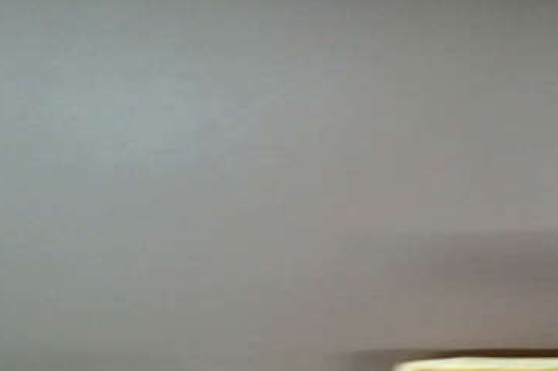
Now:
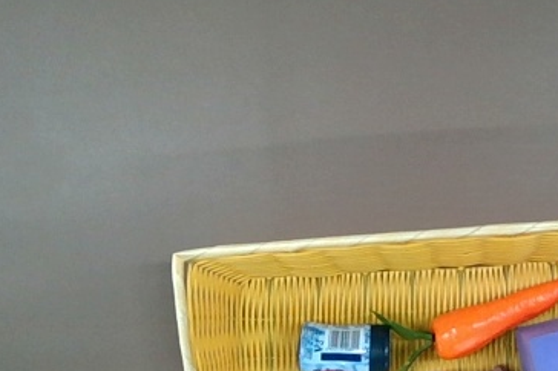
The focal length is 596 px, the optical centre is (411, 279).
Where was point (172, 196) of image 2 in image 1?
[376, 280]
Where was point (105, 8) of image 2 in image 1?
[325, 58]
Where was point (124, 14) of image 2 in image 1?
[347, 67]
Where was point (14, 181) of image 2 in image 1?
[194, 247]
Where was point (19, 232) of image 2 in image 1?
[193, 304]
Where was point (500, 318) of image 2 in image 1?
out of view
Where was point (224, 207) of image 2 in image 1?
[435, 297]
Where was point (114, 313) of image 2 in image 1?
out of view
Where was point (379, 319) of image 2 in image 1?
out of view
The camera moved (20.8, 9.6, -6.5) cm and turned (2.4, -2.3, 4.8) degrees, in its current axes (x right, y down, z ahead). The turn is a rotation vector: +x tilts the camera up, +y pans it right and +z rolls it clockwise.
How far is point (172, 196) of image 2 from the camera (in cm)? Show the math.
Same point in image 1: (376, 280)
Lens distortion: small
Without the rotation = (376, 280) rotated by (-2.4, 2.3, -4.8) degrees = (401, 307)
Shift in x = 401 − 172 = 229 px
Pixels from centre = 401 − 411 = -10 px
Depth = (focal length × move right − pixels from centre × move ahead) ÷ shift = (596 × 20.8 − (-10) × (-6.5)) ÷ 229 = (12396.8 − 65) ÷ 229 = 12331.8 ÷ 229 = 53.9 cm
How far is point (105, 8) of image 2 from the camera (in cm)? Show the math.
Same point in image 1: (325, 58)
Lens distortion: small
Without the rotation = (325, 58) rotated by (-2.4, 2.3, -4.8) degrees = (334, 94)
Shift in x = 334 − 105 = 229 px
Pixels from centre = 334 − 411 = -77 px
Depth = (focal length × move right − pixels from centre × move ahead) ÷ shift = (596 × 20.8 − (-77) × (-6.5)) ÷ 229 = (12396.8 − 500.5) ÷ 229 = 11896.3 ÷ 229 = 51.9 cm
